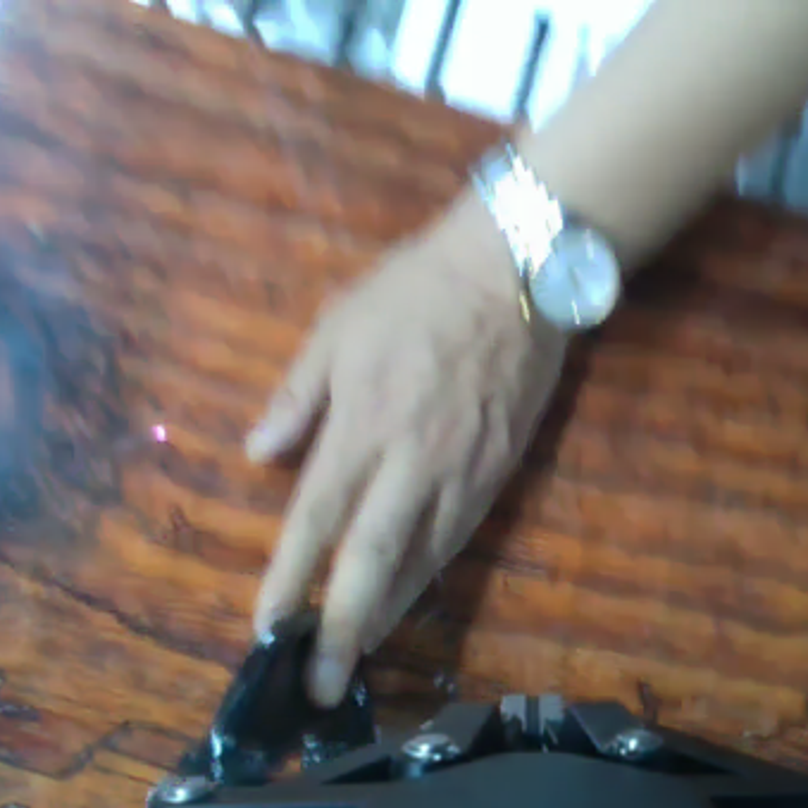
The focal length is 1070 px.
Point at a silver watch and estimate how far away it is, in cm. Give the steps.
Location: (561, 251)
Edge pixels: (518, 156), (589, 328)
Apparent size = √((589 − 518)² + (328 − 156)²) = 186 px
Real size ≈ 6.9 cm
Depth = focal length × real size / apparent size = 1070 × 6.9 / 186 = 39.7 cm
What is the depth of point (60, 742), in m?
0.420
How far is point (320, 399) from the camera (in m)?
0.423
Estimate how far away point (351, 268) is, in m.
0.458
